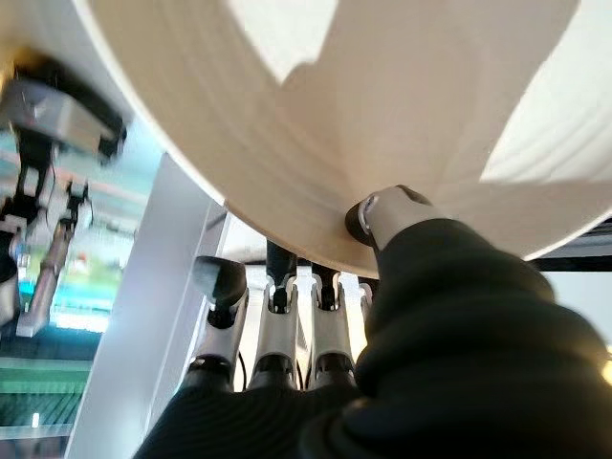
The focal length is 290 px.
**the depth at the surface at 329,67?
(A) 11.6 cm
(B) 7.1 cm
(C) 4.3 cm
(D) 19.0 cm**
A

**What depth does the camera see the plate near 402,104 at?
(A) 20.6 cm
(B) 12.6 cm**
B

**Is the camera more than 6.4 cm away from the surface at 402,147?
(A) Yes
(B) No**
A

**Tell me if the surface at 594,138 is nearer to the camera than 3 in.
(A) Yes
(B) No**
B

